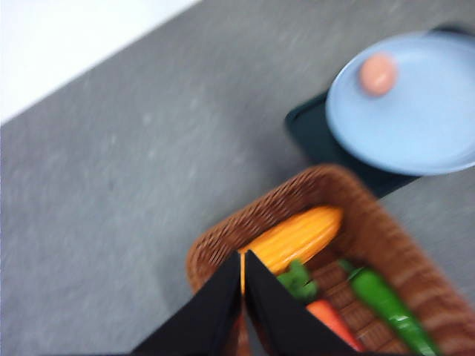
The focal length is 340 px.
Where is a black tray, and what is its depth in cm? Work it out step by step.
Location: (306, 122)
Opposite edges: (298, 106), (389, 192)
Size in the image = sqrt((389 - 298)^2 + (192 - 106)^2) = 125 px
Real size ≈ 16.8 cm
Distance = focal length * real size / size in the image = 340 * 16.8 / 125 = 45.7 cm
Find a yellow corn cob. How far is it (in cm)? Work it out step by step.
Location: (299, 237)
Opposite edges: (284, 221), (307, 260)
Size in the image = sqrt((307 - 284)^2 + (260 - 221)^2) = 45 px
Real size ≈ 4.5 cm
Distance = focal length * real size / size in the image = 340 * 4.5 / 45 = 34.0 cm
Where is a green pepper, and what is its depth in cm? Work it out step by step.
Location: (369, 287)
Opposite edges: (379, 316), (399, 299)
Size in the image = sqrt((399 - 379)^2 + (316 - 299)^2) = 26 px
Real size ≈ 2.4 cm
Distance = focal length * real size / size in the image = 340 * 2.4 / 26 = 31.4 cm
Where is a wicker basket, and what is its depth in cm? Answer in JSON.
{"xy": [369, 237], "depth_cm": 33.7}
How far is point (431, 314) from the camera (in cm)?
29.3
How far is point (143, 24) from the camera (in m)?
0.644
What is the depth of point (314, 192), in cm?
36.8
